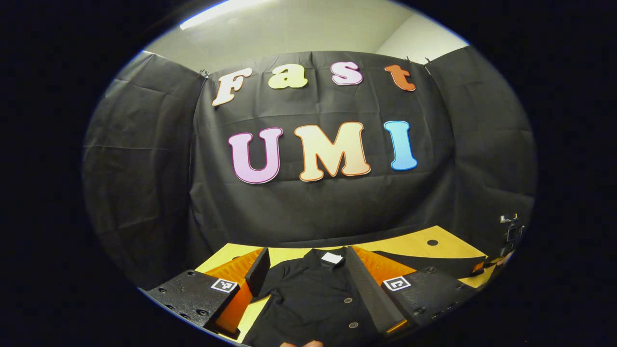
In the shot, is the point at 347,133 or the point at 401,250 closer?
the point at 401,250

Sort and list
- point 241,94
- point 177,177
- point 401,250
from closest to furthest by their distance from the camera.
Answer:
point 401,250 → point 177,177 → point 241,94

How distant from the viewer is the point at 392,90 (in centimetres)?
66.0

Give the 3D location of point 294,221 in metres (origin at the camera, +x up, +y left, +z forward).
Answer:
(-0.256, 0.068, 0.704)

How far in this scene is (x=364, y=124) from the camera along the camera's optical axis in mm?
670

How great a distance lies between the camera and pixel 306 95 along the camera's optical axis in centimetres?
69.7

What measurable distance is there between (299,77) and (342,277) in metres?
1.054

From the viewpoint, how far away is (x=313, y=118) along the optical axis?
2.263 ft

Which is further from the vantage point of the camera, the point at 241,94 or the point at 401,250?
the point at 241,94

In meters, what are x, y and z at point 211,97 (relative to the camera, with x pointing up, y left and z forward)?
(0.590, 0.647, 0.736)

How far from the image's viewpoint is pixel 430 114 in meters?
0.630

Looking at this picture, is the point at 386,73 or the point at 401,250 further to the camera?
the point at 386,73

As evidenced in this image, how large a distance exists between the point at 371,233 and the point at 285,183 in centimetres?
53.4

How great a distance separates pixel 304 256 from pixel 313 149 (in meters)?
0.515

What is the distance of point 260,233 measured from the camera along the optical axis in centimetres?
71.9

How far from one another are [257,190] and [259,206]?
0.093 meters

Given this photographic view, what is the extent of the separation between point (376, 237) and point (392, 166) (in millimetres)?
434

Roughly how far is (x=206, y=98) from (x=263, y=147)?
64.9 centimetres

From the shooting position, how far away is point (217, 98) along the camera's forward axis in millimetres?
734

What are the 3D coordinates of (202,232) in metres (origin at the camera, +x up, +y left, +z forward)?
(-0.419, 0.683, 0.746)

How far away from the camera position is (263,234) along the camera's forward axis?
719 millimetres

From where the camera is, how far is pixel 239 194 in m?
0.712

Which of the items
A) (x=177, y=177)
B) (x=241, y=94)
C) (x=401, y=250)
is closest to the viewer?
(x=401, y=250)
